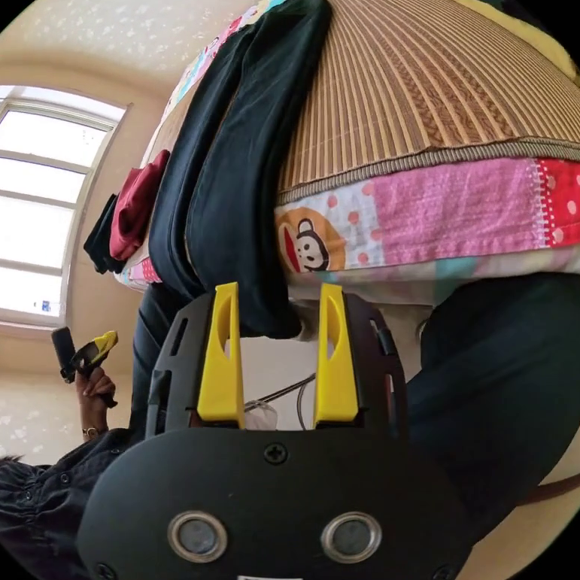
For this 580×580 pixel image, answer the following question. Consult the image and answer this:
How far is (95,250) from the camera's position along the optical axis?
554 mm

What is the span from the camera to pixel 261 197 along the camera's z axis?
0.180m

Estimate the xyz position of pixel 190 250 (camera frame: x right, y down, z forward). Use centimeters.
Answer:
(-13.4, -5.3, 26.3)

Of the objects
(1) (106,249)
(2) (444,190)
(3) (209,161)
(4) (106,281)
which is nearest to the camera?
(2) (444,190)

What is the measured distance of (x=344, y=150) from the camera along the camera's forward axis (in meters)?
0.138

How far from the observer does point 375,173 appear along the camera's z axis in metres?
0.122

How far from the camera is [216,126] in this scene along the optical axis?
0.289 m

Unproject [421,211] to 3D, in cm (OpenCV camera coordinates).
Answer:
(8.3, -4.9, 11.2)

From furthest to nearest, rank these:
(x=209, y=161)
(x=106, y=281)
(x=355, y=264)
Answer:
(x=106, y=281) → (x=209, y=161) → (x=355, y=264)

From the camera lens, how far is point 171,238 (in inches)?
11.01

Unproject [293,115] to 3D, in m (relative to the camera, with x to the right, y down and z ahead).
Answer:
(0.007, -0.188, 0.181)

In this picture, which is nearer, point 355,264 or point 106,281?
point 355,264

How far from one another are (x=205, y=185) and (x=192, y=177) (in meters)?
0.073

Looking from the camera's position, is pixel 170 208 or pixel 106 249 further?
pixel 106 249

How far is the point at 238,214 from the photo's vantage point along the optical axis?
0.196 m

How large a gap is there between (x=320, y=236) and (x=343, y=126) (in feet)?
0.322

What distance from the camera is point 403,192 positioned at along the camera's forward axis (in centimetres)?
11.5

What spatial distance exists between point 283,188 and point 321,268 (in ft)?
0.261

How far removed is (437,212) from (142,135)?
196.4 cm

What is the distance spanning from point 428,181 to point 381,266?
6.8 centimetres

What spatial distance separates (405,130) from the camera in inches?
4.17

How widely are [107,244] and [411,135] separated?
0.881 metres

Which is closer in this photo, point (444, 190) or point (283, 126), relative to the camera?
point (444, 190)
